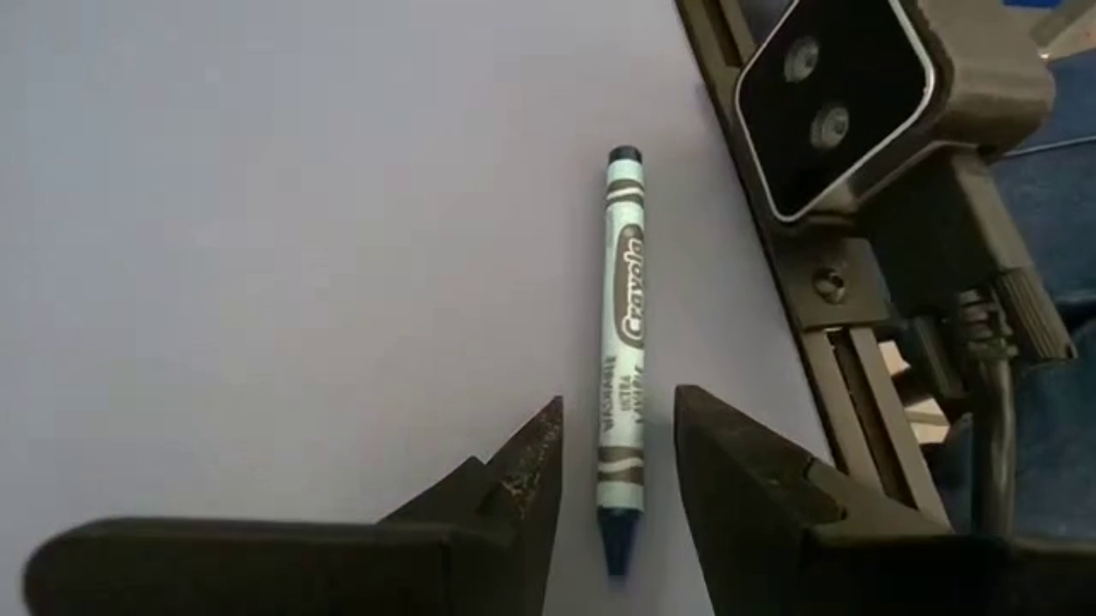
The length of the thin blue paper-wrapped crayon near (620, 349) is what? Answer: Roughly 9.0 cm.
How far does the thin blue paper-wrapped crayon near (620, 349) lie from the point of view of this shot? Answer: Its depth is about 11.0 cm.
